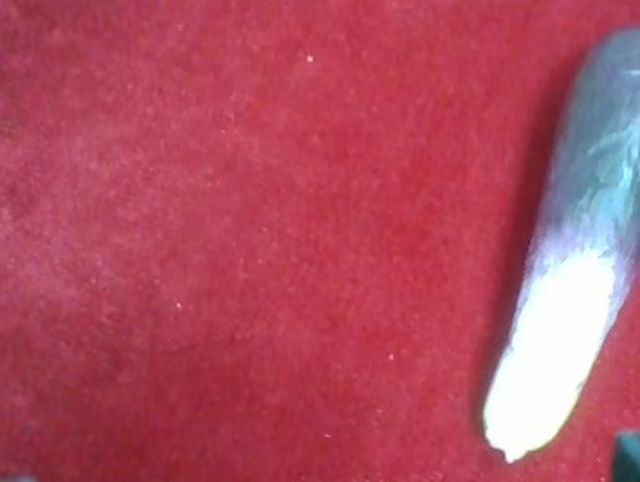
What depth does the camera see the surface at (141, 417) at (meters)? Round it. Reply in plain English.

It's about 0.37 meters away.

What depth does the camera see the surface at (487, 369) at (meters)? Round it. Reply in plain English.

It's about 0.36 meters away.

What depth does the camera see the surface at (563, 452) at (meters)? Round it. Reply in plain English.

It's about 0.34 meters away.

